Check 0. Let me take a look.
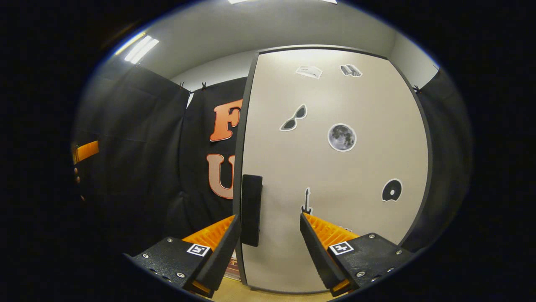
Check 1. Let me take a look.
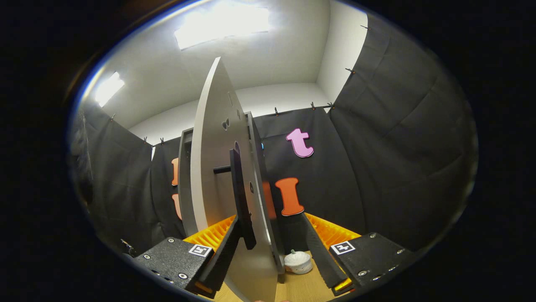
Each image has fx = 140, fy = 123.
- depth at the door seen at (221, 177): 0.150 m
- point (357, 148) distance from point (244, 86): 1.835 m
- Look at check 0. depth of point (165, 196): 0.698 m
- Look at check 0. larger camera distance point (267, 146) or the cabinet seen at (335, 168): point (267, 146)
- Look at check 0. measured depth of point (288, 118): 0.216 m
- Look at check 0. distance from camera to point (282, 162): 0.207 m
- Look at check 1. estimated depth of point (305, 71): 1.595 m
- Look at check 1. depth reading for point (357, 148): 0.629 m
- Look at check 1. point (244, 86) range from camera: 1.785 m
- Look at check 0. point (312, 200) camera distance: 0.185 m
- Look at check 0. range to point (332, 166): 0.183 m
